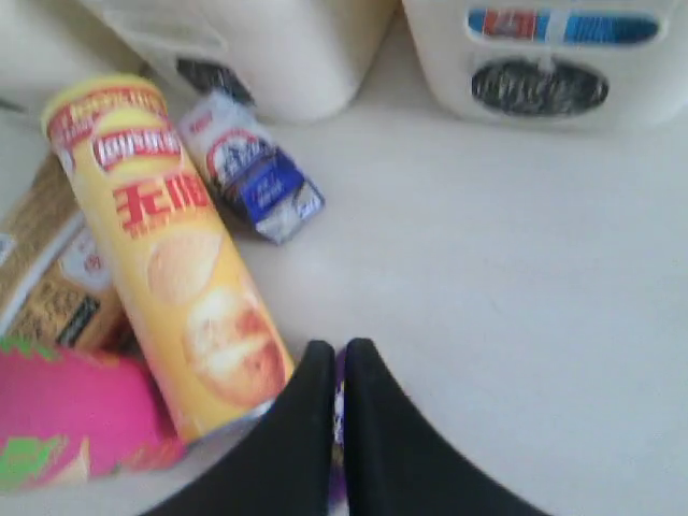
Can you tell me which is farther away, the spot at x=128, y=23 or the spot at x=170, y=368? The spot at x=128, y=23
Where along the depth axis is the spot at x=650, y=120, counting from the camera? 29.7 cm
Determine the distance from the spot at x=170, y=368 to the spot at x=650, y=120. 28.8 cm
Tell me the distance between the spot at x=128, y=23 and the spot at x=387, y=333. 23.1 cm
